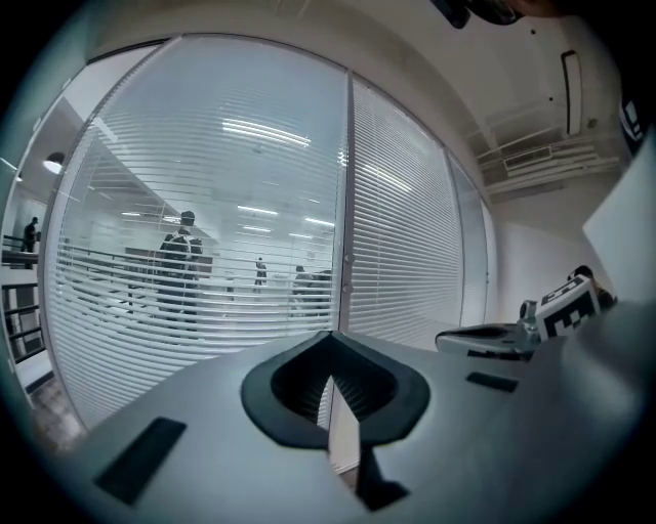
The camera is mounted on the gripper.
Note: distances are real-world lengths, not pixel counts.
(1) How far is it from the spot at pixel 451,348 over to the spot at pixel 334,193? Reply in plain English.
Solution: approx 48.9 cm
(2) Need the farther of the spot at pixel 263,239 and the spot at pixel 322,128 from the camera. Reply in plain English.
Solution: The spot at pixel 322,128 sits farther back.
(3) Which is the more distant of the spot at pixel 334,193 and the spot at pixel 449,250? Reply in plain English.
Solution: The spot at pixel 449,250, I'd say.
(4) Range to the spot at pixel 357,137? Reply in plain English.
Solution: Looks like 54.2 cm.
(5) Now determine: the spot at pixel 391,179 or the spot at pixel 451,348, which is farther from the camera? Reply in plain English.
Solution: Farther: the spot at pixel 391,179
(6) Next, the distance between the spot at pixel 391,179 and the spot at pixel 322,128. Reply in plain English.
Solution: Close to 35.9 cm.
